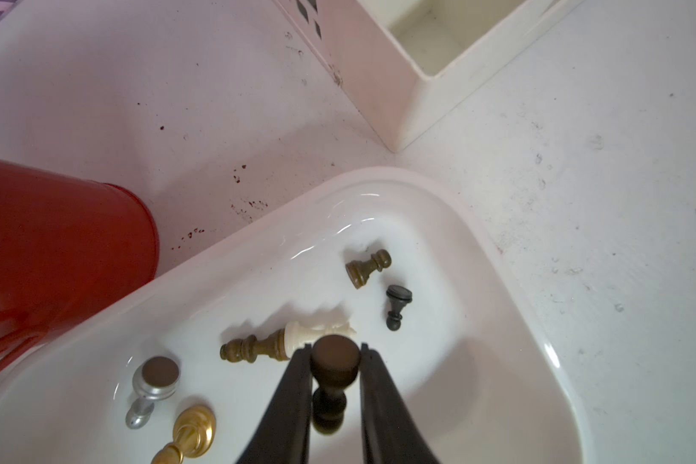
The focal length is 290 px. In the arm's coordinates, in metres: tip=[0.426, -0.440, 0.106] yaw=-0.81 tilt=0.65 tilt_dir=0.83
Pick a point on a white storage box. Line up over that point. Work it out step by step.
White storage box: pixel (412, 24)
Where the gripper would land: (333, 365)
Error right in the image ≈ 0.051 m
Error up in the image ≈ 0.180 m
Image right, in the arm's axes = (cos(yaw), sin(yaw)) = (cos(-0.81), sin(-0.81)) = (0.689, -0.724)
Image up, in the arm's axes = (-sin(yaw), cos(yaw)) = (0.724, 0.689)
Move = error right × image right + error up × image up = 0.051 × (0.689, -0.724) + 0.180 × (0.724, 0.689) = (0.165, 0.087) m
Target = tip + move = (0.426, -0.440) + (0.165, 0.087) = (0.591, -0.353) m
Length of the move = √(0.165² + 0.087²) = 0.187 m
Lined up already (within 0.02 m)? 0.187 ≥ 0.02, so no
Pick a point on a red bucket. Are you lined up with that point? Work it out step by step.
Red bucket: pixel (40, 244)
Where the gripper would land: (333, 365)
Error right in the image ≈ -0.118 m
Error up in the image ≈ 0.038 m
Image right, in the arm's axes = (cos(yaw), sin(yaw)) = (cos(-0.81), sin(-0.81)) = (0.689, -0.724)
Image up, in the arm's axes = (-sin(yaw), cos(yaw)) = (0.724, 0.689)
Move = error right × image right + error up × image up = -0.118 × (0.689, -0.724) + 0.038 × (0.724, 0.689) = (-0.054, 0.112) m
Target = tip + move = (0.426, -0.440) + (-0.054, 0.112) = (0.372, -0.328) m
Length of the move = √((-0.054)² + 0.112²) = 0.124 m
Lined up (within 0.02 m)? 0.124 ≥ 0.02, so no
